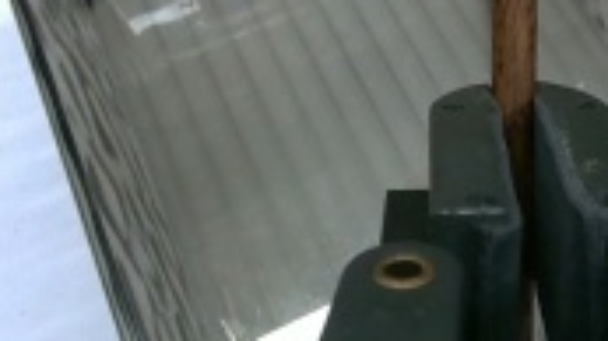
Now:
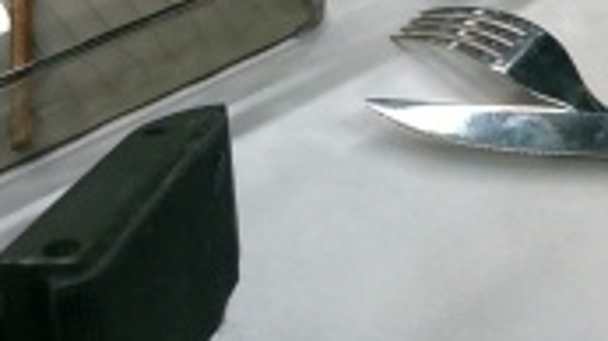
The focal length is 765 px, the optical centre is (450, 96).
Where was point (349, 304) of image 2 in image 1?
out of view
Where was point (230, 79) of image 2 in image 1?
out of view
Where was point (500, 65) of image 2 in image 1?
out of view
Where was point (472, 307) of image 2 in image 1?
out of view
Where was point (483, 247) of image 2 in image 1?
out of view
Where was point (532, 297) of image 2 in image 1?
out of view
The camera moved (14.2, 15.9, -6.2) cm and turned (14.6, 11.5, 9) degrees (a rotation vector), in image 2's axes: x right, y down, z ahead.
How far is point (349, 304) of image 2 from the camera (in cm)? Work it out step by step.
Same point in image 1: out of view, so can't triangulate
Estimated depth: about 18.4 cm
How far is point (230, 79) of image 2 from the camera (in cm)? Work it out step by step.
Same point in image 1: out of view, so can't triangulate
Estimated depth: about 22.9 cm
